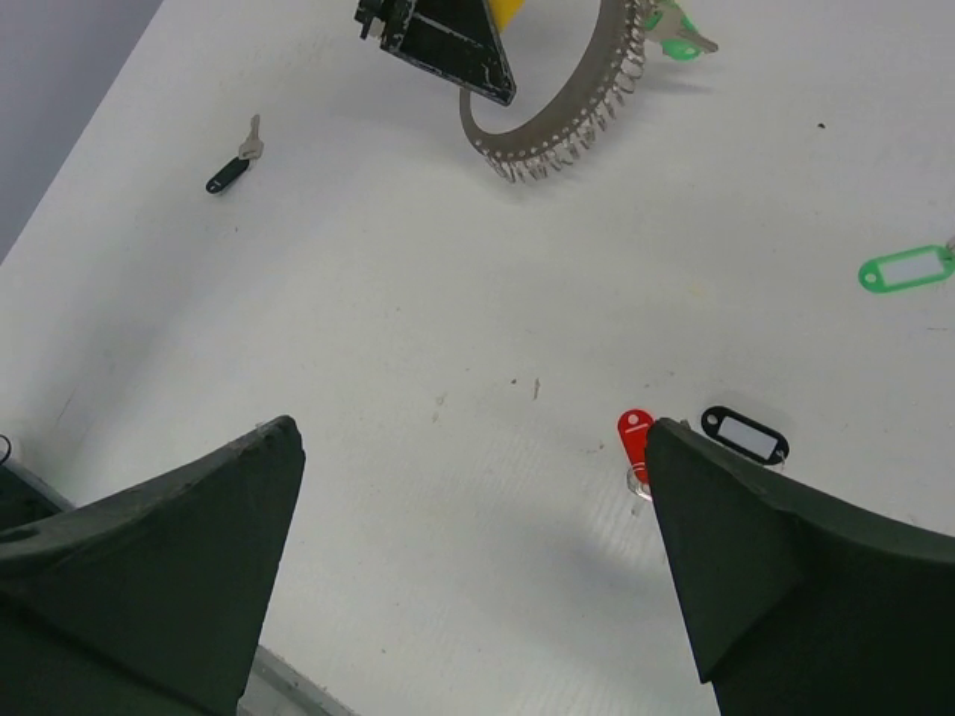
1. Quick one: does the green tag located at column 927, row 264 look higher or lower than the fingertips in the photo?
Higher
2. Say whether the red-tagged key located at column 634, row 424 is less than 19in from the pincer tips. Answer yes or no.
Yes
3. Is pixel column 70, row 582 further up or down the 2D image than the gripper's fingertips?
Down
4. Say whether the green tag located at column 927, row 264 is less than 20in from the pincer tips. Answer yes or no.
Yes
